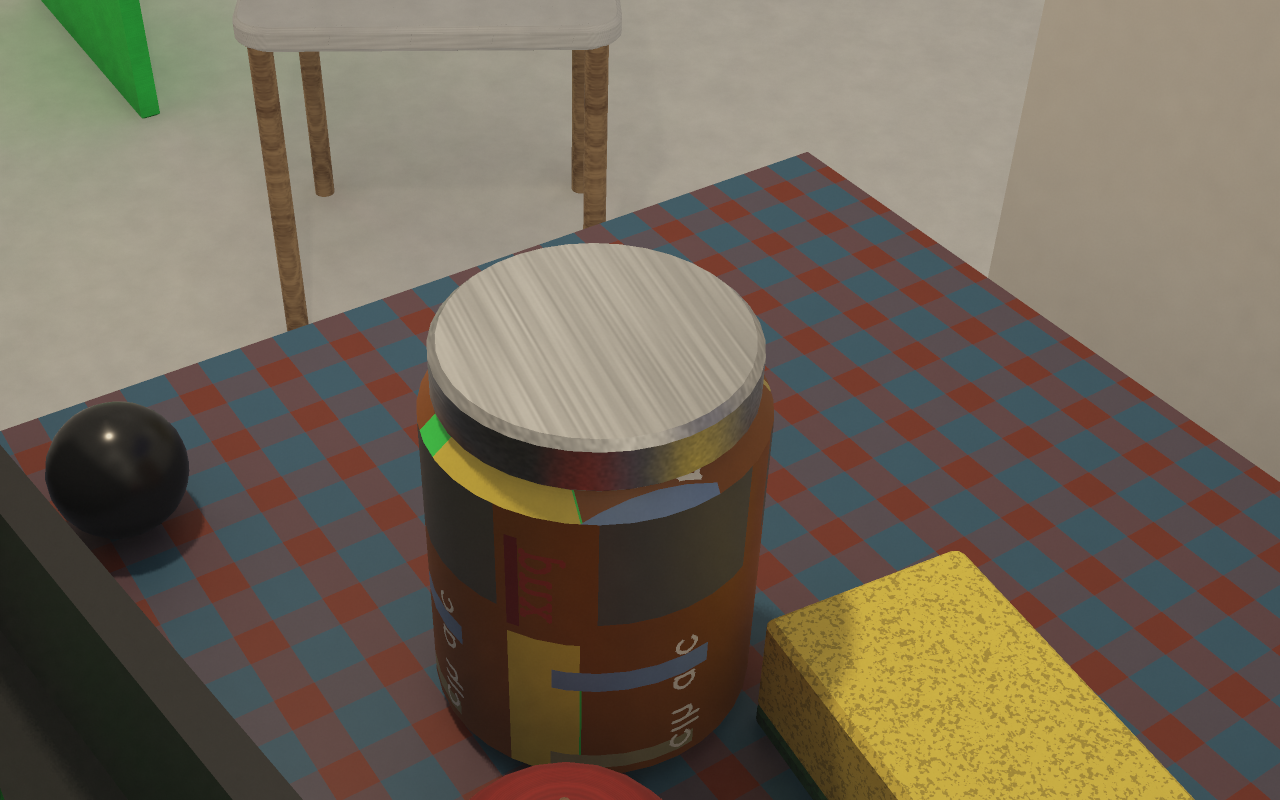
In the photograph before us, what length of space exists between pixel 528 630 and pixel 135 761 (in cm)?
9.5

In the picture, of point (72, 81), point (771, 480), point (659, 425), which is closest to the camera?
point (659, 425)

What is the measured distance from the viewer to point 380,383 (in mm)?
525

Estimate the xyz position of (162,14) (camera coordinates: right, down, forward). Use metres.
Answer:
(-0.838, -0.677, 2.773)

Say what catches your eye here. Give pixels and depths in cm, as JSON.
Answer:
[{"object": "ball", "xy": [117, 470], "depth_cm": 44.0}]

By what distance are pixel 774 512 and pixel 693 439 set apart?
0.486 feet

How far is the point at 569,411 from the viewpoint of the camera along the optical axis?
1.116ft

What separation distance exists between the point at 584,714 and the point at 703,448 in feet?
0.266

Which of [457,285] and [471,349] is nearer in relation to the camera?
[471,349]

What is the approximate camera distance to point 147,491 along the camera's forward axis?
1.460ft

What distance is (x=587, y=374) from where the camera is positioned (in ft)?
1.149

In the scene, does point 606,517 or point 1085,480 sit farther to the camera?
point 1085,480

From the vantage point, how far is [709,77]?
2653 mm

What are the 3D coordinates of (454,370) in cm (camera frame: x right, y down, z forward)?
(-4.1, -0.7, 35.0)

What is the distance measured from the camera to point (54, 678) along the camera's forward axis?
15.74 inches

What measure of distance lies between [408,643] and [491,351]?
0.385 feet

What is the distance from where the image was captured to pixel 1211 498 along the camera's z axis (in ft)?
1.617

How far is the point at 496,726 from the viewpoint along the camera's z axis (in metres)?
0.397
